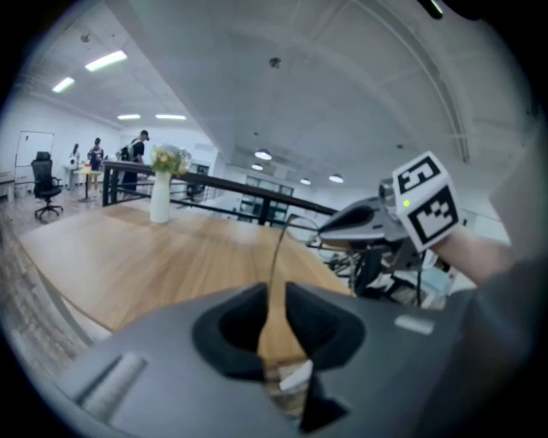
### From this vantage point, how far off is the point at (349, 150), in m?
Roughly 3.816 meters from the viewpoint.

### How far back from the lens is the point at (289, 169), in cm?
I'd estimate 631.1 centimeters.

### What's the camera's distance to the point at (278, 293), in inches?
Its depth is about 12.2 inches.

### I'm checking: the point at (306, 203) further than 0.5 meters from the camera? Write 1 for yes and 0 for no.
1

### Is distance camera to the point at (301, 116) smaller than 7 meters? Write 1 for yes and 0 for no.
1

